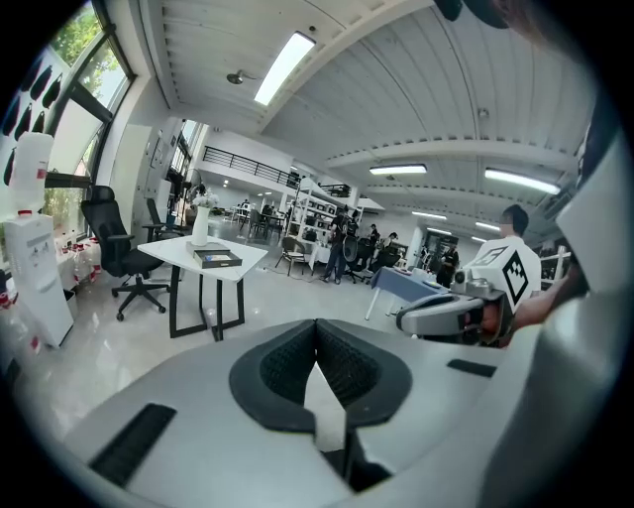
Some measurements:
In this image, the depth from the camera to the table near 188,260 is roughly 0.67 meters.
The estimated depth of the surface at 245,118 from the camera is 2.25 meters.
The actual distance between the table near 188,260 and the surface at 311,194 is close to 3.30 meters.
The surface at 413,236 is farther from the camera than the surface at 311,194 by 1.18 meters.
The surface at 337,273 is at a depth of 3.16 meters.
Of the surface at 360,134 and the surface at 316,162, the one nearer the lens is the surface at 360,134.
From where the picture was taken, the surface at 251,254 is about 1.11 meters away.
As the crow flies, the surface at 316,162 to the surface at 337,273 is 2.95 meters.
